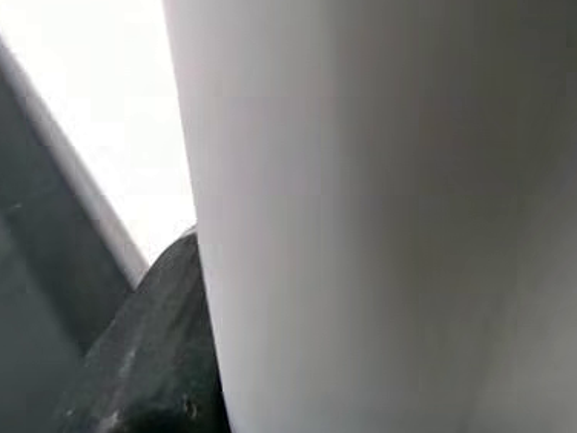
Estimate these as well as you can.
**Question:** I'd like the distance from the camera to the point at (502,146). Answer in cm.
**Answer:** 4.2 cm

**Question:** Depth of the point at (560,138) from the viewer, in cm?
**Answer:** 4.2 cm

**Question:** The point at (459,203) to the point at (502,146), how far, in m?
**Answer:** 0.005 m

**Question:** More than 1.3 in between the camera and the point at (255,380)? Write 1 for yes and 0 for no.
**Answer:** 1

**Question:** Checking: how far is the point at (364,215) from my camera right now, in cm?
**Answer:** 4.8 cm

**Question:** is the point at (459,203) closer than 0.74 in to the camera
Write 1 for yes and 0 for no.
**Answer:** 0

